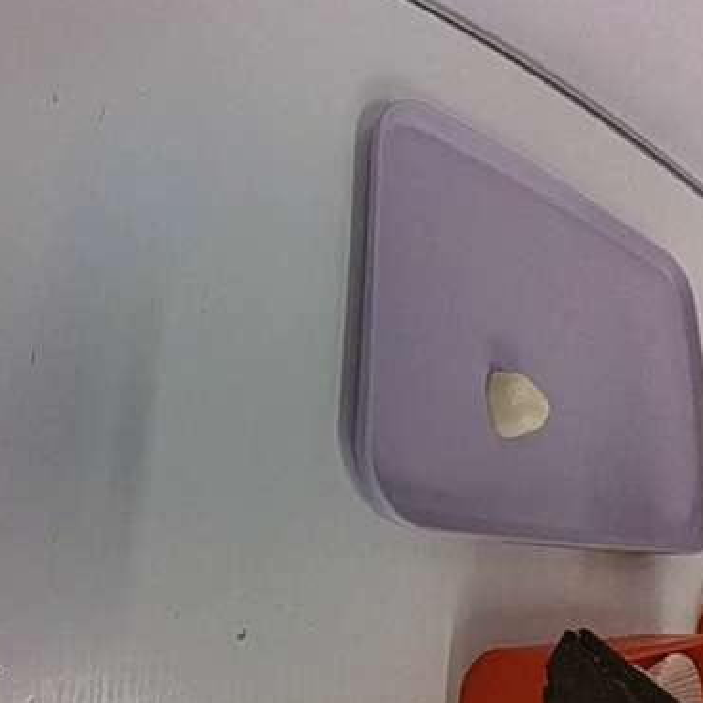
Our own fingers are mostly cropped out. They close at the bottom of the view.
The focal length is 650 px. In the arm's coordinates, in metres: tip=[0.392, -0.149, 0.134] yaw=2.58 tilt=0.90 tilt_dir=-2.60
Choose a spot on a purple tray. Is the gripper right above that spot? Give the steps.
Purple tray: at (442, 283)
Spot straight below the gripper: (83, 617)
Error right in the picture ≈ 0.160 m
Error up in the picture ≈ 0.151 m
Picture right, in the arm's axes = (cos(yaw), sin(yaw)) = (cos(2.58), sin(2.58)) = (-0.846, 0.533)
Picture up, in the arm's axes = (-sin(yaw), cos(yaw)) = (-0.533, -0.846)
Move = error right × picture right + error up × picture up = 0.160 × (-0.846, 0.533) + 0.151 × (-0.533, -0.846) = (-0.216, -0.042) m
Target = tip + move = (0.392, -0.149) + (-0.216, -0.042) = (0.176, -0.191) m
Distance to move = √((-0.216)² + (-0.042)²) = 0.220 m
Lined up (within 0.02 m)? 0.220 ≥ 0.02, so no
